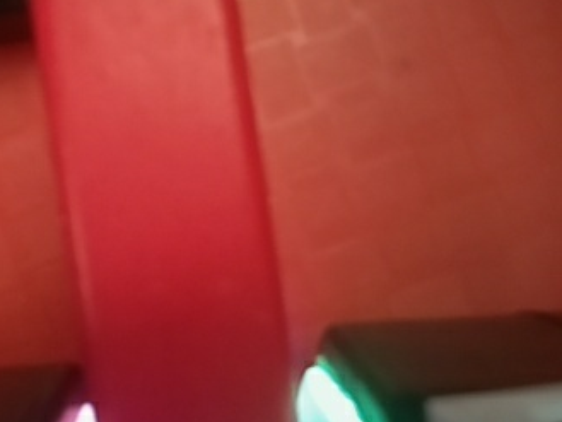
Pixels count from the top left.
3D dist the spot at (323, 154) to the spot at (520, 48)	28 mm.
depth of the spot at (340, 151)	68 mm.
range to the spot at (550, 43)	73 mm.
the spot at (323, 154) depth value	67 mm.
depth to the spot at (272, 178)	66 mm.
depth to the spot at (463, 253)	70 mm.
